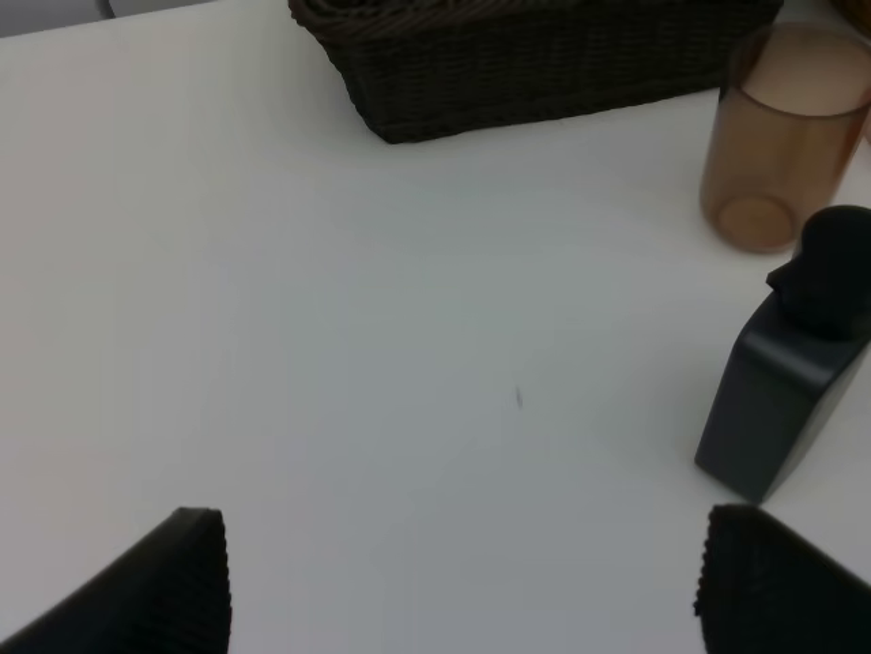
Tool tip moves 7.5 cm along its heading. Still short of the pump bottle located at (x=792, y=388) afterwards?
Yes.

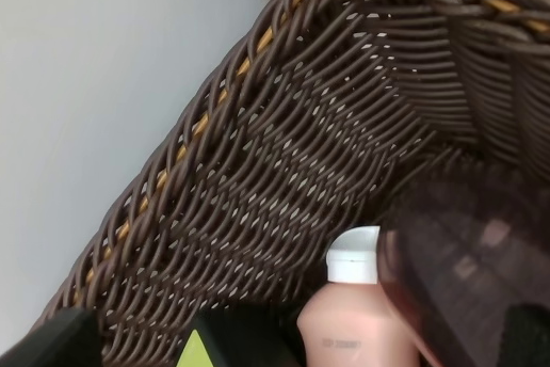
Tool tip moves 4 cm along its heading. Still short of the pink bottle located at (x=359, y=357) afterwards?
Yes.

